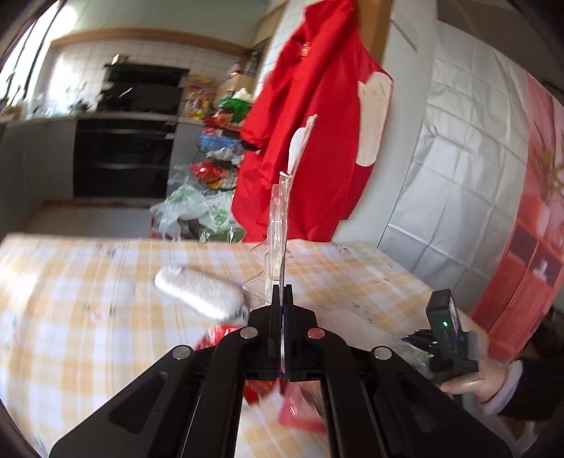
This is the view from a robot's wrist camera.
Tell me the distance from the viewpoint to the point at (189, 282).
~12.6 inches

Which one's nearer, the point at (207, 173) or the point at (264, 152)?
the point at (264, 152)

Report the depth value at the point at (236, 195).
~32.1 inches

From the camera, how far is the point at (368, 167)?
~21.4 inches

